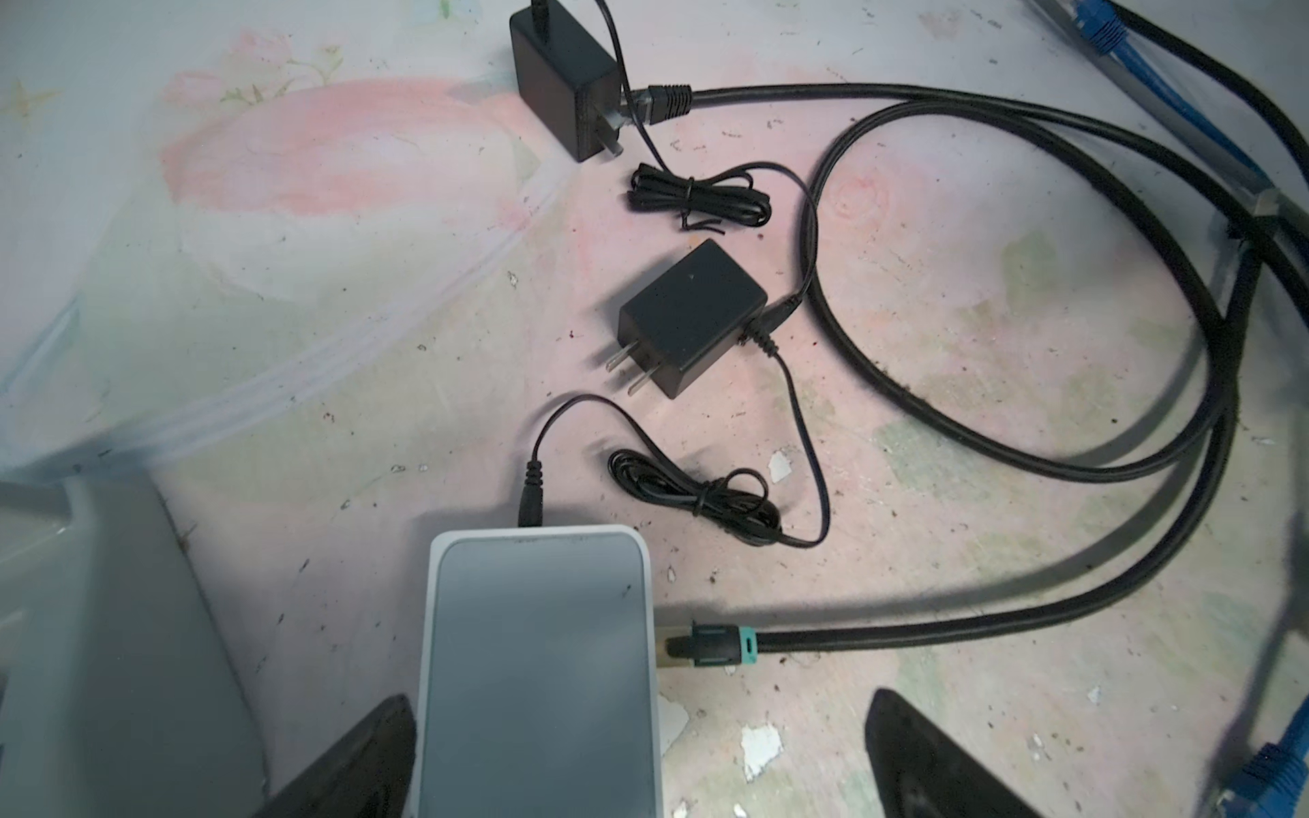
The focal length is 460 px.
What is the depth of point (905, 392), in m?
0.19
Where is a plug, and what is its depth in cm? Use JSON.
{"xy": [566, 66], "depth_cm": 19.5}
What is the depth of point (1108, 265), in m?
0.23
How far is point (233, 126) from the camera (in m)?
0.21
